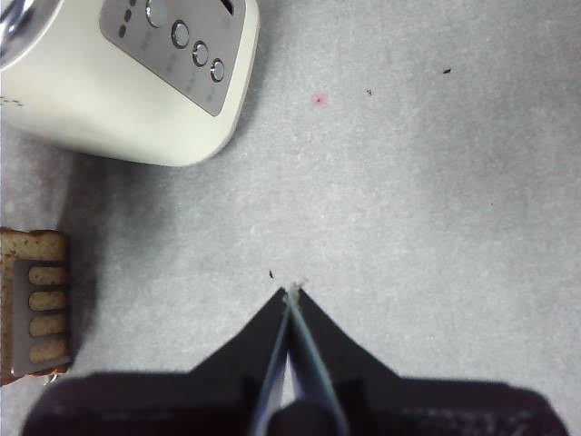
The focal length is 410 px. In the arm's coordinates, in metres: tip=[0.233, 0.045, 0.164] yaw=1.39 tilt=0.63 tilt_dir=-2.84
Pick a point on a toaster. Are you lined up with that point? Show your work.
Toaster: at (136, 100)
Where the gripper would land if lowered straight down: (365, 295)
Error right in the picture ≈ -0.097 m
Error up in the picture ≈ 0.095 m
Picture right, in the arm's axes = (cos(yaw), sin(yaw)) = (cos(1.39), sin(1.39)) = (0.180, 0.984)
Picture up, in the arm's axes = (-sin(yaw), cos(yaw)) = (-0.984, 0.180)
Move = error right · picture right + error up · picture up = -0.097 · (0.180, 0.984) + 0.095 · (-0.984, 0.180) = (-0.111, -0.078) m
New position = tip + move = (0.233, 0.045) + (-0.111, -0.078) = (0.122, -0.033) m
Distance to move = √((-0.111)² + (-0.078)²) = 0.136 m
Lined up (within 0.02 m)? 0.136 ≥ 0.02, so no
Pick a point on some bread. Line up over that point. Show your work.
Bread: at (32, 246)
Where the gripper would land if lowered straight down: (365, 295)
Error right in the picture ≈ -0.238 m
Error up in the picture ≈ 0.032 m
Picture right, in the arm's axes = (cos(yaw), sin(yaw)) = (cos(1.39), sin(1.39)) = (0.180, 0.984)
Picture up, in the arm's axes = (-sin(yaw), cos(yaw)) = (-0.984, 0.180)
Move = error right · picture right + error up · picture up = -0.238 · (0.180, 0.984) + 0.032 · (-0.984, 0.180) = (-0.074, -0.228) m
New position = tip + move = (0.233, 0.045) + (-0.074, -0.228) = (0.159, -0.183) m
Distance to move = √((-0.074)² + (-0.228)²) = 0.240 m
Already lined up (within 0.02 m)? 0.240 ≥ 0.02, so no
